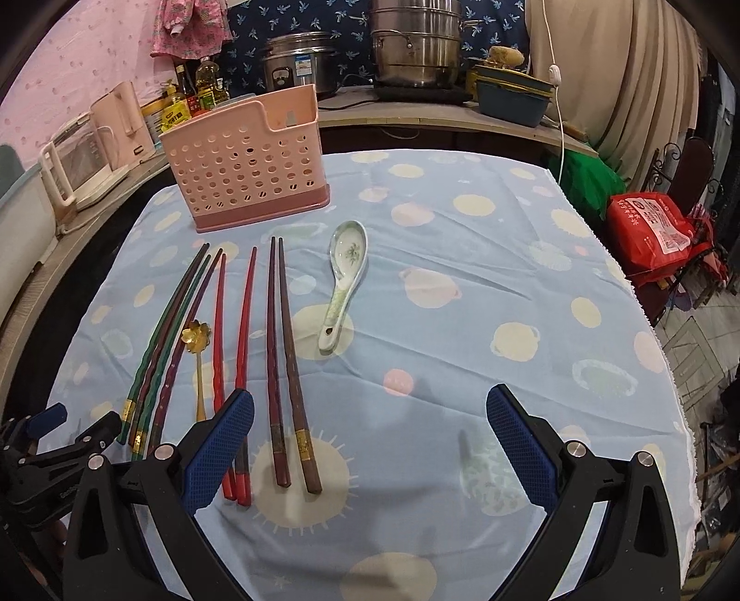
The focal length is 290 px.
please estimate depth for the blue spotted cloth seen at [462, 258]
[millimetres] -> 248
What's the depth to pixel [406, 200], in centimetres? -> 31.7
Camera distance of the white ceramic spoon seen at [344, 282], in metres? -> 0.232
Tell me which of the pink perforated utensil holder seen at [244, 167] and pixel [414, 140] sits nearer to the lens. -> pink perforated utensil holder seen at [244, 167]
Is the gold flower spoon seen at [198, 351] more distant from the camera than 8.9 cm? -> Yes
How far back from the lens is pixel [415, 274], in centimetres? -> 23.9
